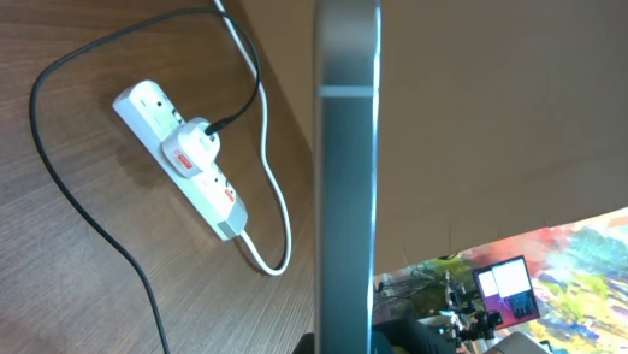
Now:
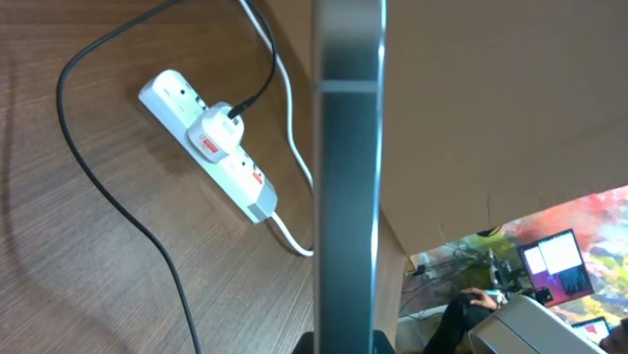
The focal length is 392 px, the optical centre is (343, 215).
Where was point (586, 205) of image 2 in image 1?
[537, 233]
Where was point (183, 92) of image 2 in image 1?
[160, 104]
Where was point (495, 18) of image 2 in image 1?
[466, 57]
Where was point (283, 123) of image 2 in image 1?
[257, 141]
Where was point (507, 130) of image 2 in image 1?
[471, 162]
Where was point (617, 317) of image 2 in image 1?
[560, 341]
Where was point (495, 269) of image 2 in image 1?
[450, 290]
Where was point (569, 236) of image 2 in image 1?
[520, 262]
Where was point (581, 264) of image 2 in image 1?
[530, 289]
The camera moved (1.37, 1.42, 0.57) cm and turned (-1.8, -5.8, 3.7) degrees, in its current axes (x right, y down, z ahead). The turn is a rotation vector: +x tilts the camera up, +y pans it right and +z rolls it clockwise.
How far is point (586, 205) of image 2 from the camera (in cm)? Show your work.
Same point in image 1: (537, 233)
Lens distortion: small
Without the rotation = (537, 233) rotated by (1.8, 5.8, -3.7) degrees = (589, 207)
Disparity in x = 589 - 586 = 3 px, too small to triangulate
Depth by eye: about 221.1 cm
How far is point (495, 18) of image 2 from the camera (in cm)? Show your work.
Same point in image 1: (466, 57)
Lens distortion: small
Without the rotation = (466, 57) rotated by (1.8, 5.8, -3.7) degrees = (502, 27)
Disparity in y = 27 - 18 = 9 px, too small to triangulate
Depth by eye: about 69.6 cm
